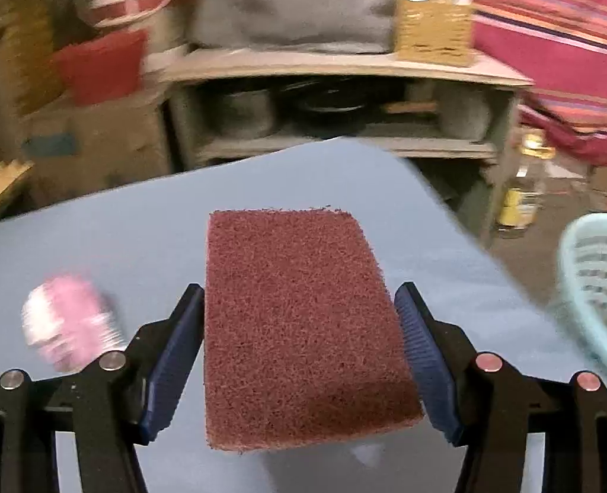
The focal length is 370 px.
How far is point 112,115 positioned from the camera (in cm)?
57.4

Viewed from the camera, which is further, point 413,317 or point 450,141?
point 450,141

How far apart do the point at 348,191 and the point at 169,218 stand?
0.194 metres

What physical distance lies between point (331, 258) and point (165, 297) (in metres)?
0.208

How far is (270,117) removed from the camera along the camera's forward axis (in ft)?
2.658

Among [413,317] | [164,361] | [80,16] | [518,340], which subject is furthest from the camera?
[80,16]

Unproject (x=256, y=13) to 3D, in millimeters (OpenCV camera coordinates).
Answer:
(-104, -512, 686)

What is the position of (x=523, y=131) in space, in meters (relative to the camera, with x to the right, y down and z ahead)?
(0.718, -0.352, 0.991)

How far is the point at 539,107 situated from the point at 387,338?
129.1 cm

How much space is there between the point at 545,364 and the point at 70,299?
1.174 ft

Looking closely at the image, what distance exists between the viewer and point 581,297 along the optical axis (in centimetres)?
23.1

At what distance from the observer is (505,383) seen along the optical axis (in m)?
0.067

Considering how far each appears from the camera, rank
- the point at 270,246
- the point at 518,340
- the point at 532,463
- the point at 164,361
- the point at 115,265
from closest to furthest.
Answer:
the point at 164,361 < the point at 270,246 < the point at 532,463 < the point at 518,340 < the point at 115,265

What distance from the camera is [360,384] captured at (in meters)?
0.096

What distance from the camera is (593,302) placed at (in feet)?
1.216

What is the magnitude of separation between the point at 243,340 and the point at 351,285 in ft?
0.125

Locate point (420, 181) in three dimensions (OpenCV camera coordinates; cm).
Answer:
(14.9, -8.0, 44.3)

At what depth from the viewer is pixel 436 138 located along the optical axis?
80.2cm

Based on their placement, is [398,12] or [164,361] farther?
[398,12]

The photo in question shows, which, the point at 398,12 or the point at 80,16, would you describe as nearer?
the point at 398,12

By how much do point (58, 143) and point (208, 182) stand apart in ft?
1.485

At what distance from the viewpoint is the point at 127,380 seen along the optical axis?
0.070 metres

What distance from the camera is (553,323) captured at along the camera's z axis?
24.3cm
